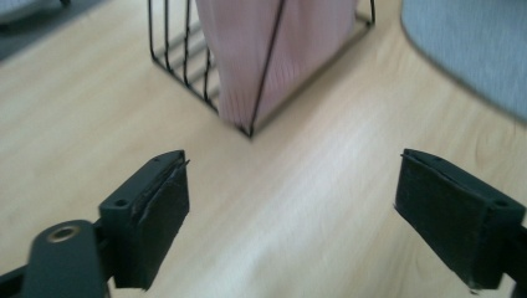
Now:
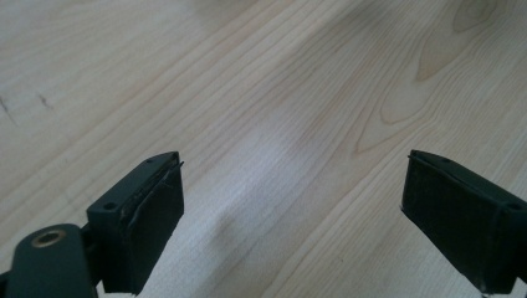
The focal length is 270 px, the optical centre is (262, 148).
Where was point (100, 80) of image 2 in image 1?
hidden
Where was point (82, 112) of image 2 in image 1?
hidden
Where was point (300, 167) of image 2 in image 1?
out of view
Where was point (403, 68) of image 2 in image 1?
hidden
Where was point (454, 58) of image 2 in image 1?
hidden
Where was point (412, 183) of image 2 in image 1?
on the gripper
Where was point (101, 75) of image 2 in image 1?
hidden
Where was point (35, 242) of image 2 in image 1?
on the gripper
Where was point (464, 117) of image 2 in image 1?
hidden
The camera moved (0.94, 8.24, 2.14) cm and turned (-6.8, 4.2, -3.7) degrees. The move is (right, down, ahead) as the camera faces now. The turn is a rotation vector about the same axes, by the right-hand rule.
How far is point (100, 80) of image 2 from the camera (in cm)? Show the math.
Match in image 1: hidden, so can't triangulate
Depth by eye ≈ 18.1 cm
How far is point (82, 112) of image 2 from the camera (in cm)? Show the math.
Match in image 1: hidden, so can't triangulate
Depth by eye ≈ 17.2 cm
